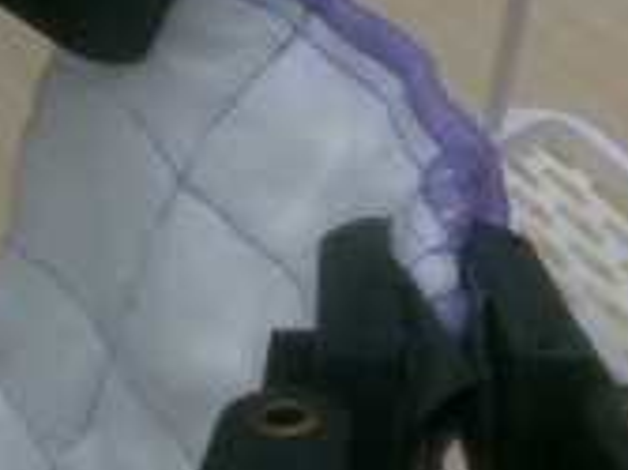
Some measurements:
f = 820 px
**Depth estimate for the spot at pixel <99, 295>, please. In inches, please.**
Depth: 6.0in.

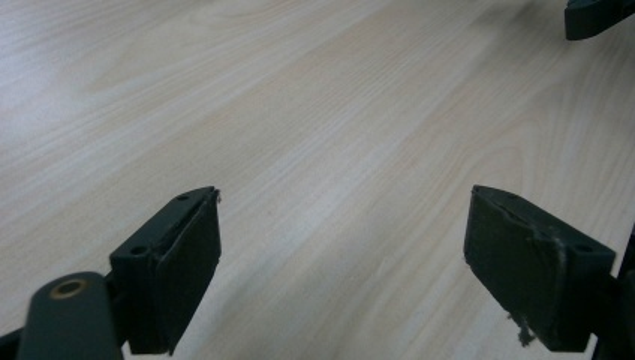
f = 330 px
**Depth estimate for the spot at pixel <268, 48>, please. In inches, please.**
Depth: 7.7in.

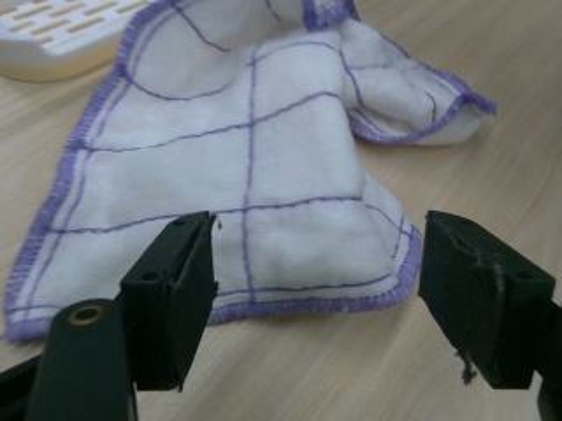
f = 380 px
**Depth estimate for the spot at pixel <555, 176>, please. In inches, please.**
Depth: 8.6in.

